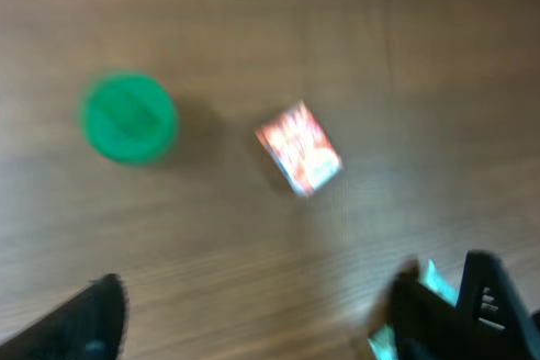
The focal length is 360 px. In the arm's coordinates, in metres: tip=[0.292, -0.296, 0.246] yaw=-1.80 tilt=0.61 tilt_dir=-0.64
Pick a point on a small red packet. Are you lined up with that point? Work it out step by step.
Small red packet: pixel (294, 139)
Spot straight below the gripper: (188, 226)
Gap right in the picture ≈ 0.096 m
Gap up in the picture ≈ 0.085 m
Picture right, in the arm's axes = (cos(yaw), sin(yaw)) = (cos(-1.80), sin(-1.80)) = (-0.227, -0.974)
Picture up, in the arm's axes = (-sin(yaw), cos(yaw)) = (0.974, -0.227)
Move = gap right × picture right + gap up × picture up = 0.096 × (-0.227, -0.974) + 0.085 × (0.974, -0.227) = (0.061, -0.113) m
New position = tip + move = (0.292, -0.296) + (0.061, -0.113) = (0.353, -0.409) m
Length of the move = √(0.061² + (-0.113)²) = 0.128 m
Lined up (within 0.02 m)? 0.128 ≥ 0.02, so no
